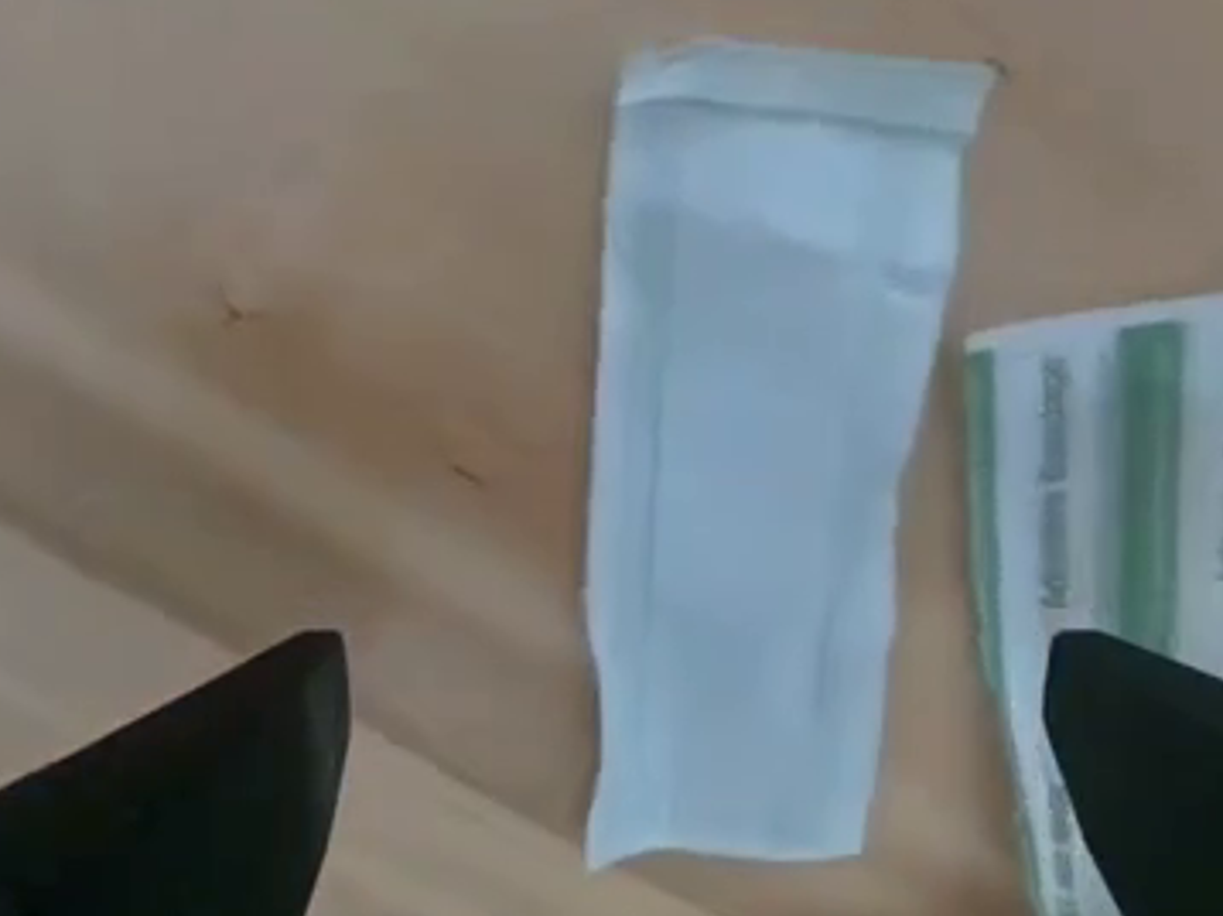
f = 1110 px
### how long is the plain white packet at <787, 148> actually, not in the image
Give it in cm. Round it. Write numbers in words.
Nine centimetres.

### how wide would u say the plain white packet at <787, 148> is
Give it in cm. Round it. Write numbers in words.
Three centimetres.

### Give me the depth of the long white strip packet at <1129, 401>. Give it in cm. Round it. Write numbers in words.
Eleven centimetres.

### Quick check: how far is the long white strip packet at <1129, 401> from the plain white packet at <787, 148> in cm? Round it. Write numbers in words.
Four centimetres.

